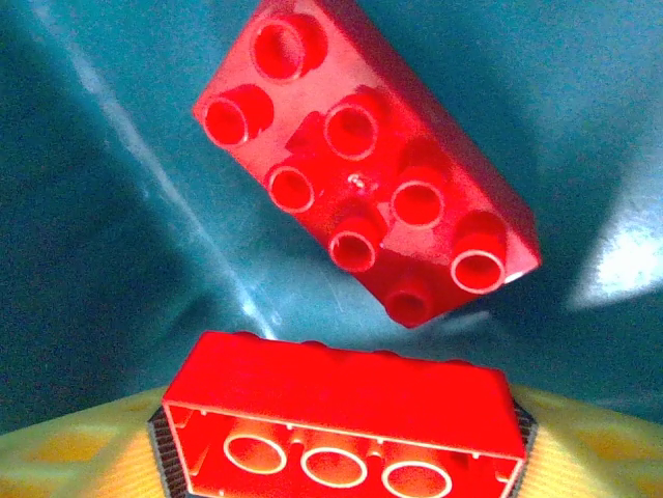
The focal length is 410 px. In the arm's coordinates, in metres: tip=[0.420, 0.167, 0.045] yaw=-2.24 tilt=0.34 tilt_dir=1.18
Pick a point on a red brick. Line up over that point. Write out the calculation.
Red brick: at (342, 410)
Spot straight below the gripper: (339, 404)
Offset right in the image ≈ 0.006 m
Offset up in the image ≈ 0.019 m
Image right, in the arm's axes = (cos(yaw), sin(yaw)) = (cos(-2.24), sin(-2.24)) = (-0.620, -0.784)
Image up, in the arm's axes = (-sin(yaw), cos(yaw)) = (0.784, -0.620)
Move = offset right × image right + offset up × image up = 0.006 × (-0.620, -0.784) + 0.019 × (0.784, -0.620) = (0.011, -0.016) m
Target = tip + move = (0.420, 0.167) + (0.011, -0.016) = (0.431, 0.151) m
Distance to move = √(0.011² + (-0.016)²) = 0.019 m
Lined up before the move (within 0.02 m)? 0.019 < 0.02, so yes
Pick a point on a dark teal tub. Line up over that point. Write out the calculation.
Dark teal tub: at (93, 208)
Spot straight below the gripper: (339, 404)
Offset right in the image ≈ -0.067 m
Offset up in the image ≈ 0.036 m
Image right, in the arm's axes = (cos(yaw), sin(yaw)) = (cos(-2.24), sin(-2.24)) = (-0.620, -0.784)
Image up, in the arm's axes = (-sin(yaw), cos(yaw)) = (0.784, -0.620)
Move = offset right × image right + offset up × image up = -0.067 × (-0.620, -0.784) + 0.036 × (0.784, -0.620) = (0.070, 0.030) m
Target = tip + move = (0.420, 0.167) + (0.070, 0.030) = (0.490, 0.197) m
Distance to move = √(0.070² + 0.030²) = 0.076 m
Lined up before the move (within 0.02 m)? 0.076 ≥ 0.02, so no
